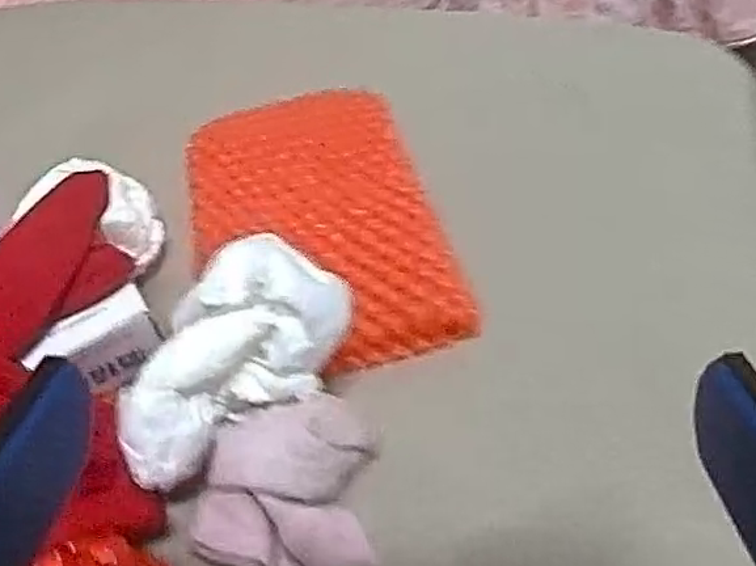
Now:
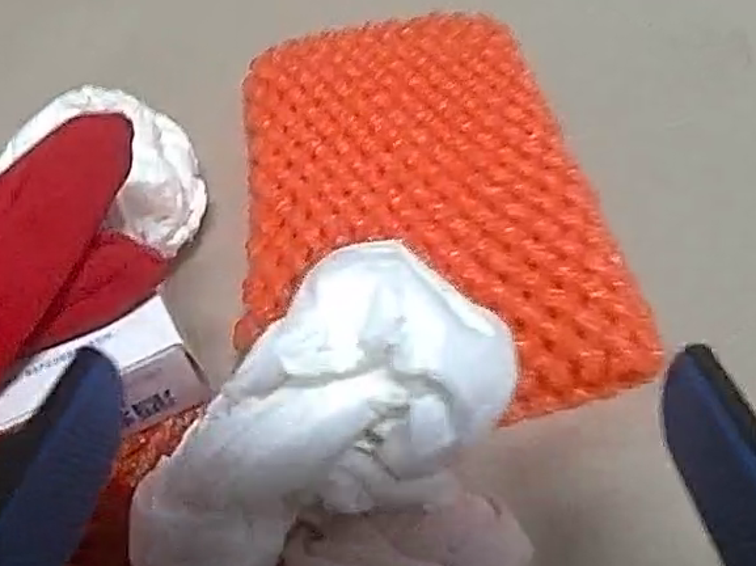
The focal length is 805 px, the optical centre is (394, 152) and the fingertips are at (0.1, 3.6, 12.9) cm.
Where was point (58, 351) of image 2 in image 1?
[69, 321]
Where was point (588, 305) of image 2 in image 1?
[422, 282]
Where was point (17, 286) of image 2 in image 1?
[41, 280]
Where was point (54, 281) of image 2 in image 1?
[64, 275]
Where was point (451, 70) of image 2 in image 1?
[334, 130]
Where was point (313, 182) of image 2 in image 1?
[236, 216]
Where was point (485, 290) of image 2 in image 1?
[351, 275]
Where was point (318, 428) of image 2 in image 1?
[227, 343]
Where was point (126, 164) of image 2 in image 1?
[105, 203]
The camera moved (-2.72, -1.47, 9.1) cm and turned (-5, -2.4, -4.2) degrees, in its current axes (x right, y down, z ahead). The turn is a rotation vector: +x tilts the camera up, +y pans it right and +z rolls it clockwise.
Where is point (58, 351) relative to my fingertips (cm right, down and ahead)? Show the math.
Match in image 1: (69, 321)
Lens distortion: significant, but it mostly cancels in the depth
With the camera's turn undone = (69, 321) rotated by (5, 2.4, 4.2) degrees = (103, 225)
Parallax in y = 225 − 351 = -126 px
Pixels from centre = 225 − 152 = 73 px
Depth = (focal length × move down − pixels from centre × move ahead) / parallax = (805 × (-1.47) − 73 × 9.1) / (-126) = (-1183.35 − 664.3) / (-126) = -1847.65 / (-126) = 14.7 cm
Right of the camera ≈ -6.7 cm
Down from the camera ≈ 3.9 cm
Offset = (right, down, depth) − fingertips = (-6.7, 3.9, 14.7) − (0.1, 3.6, 12.9) = (-6.8, 0.3, 1.8) cm
Between the fingers? no
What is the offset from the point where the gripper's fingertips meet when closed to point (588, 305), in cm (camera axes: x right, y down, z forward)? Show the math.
Match in image 1: (422, 282)
Lens distortion: small
With the camera's turn undone = (422, 282) rotated by (5, 2.4, 4.2) degrees = (448, 214)
Parallax in x = 448 − 588 = -140 px
Pixels from centre = 448 − 394 = 54 px
Depth = (focal length × move right − pixels from centre × move ahead) / parallax = (805 × (-2.72) − 54 × 9.1) / (-140) = (-2189.6 − 491.4) / (-140) = -2681 / (-140) = 19.1 cm
Right of the camera ≈ 4.8 cm
Down from the camera ≈ 3.8 cm
Offset = (right, down, depth) − fingertips = (4.8, 3.8, 19.1) − (0.1, 3.6, 12.9) = (4.7, 0.2, 6.2) cm
Between the fingers? no
